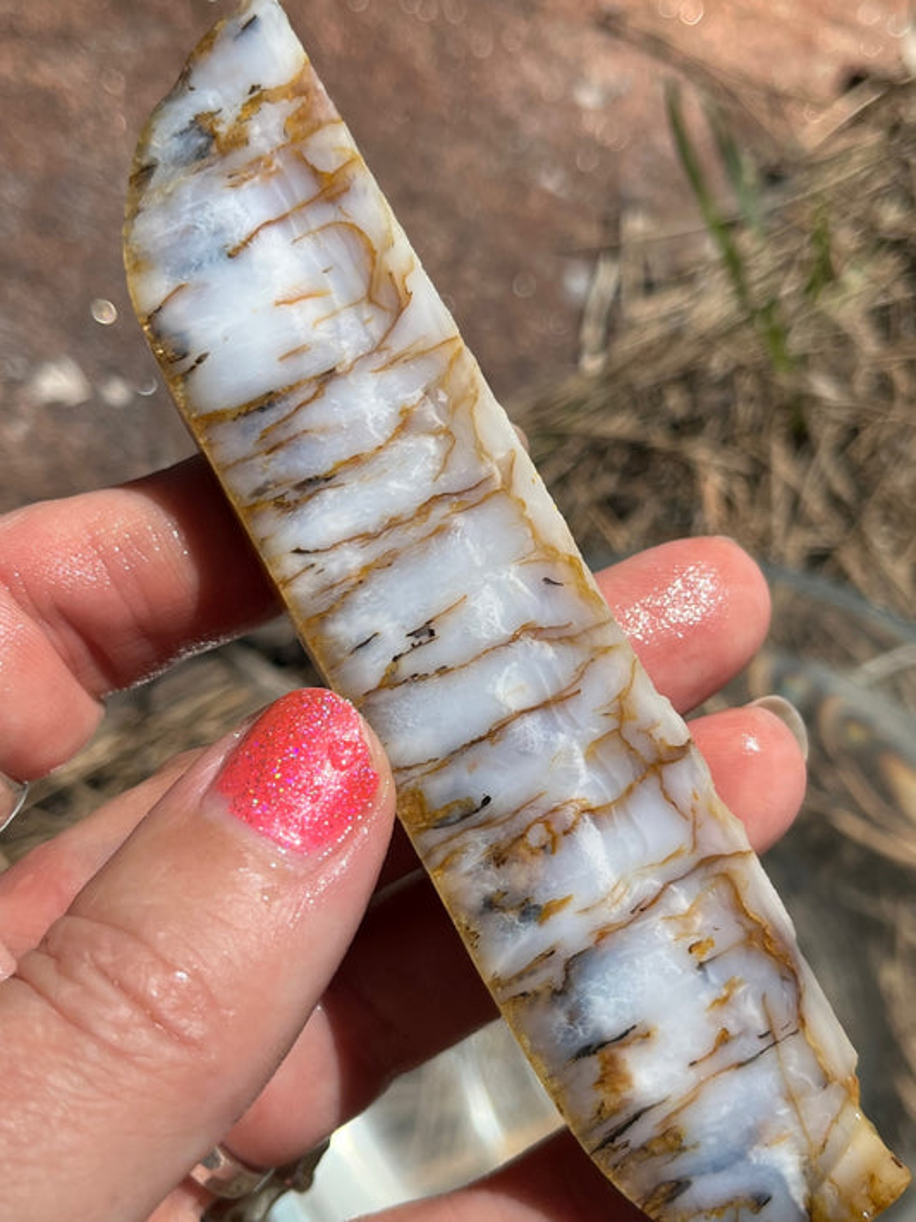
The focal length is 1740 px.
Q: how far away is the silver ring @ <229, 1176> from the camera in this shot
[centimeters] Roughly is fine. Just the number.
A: 20
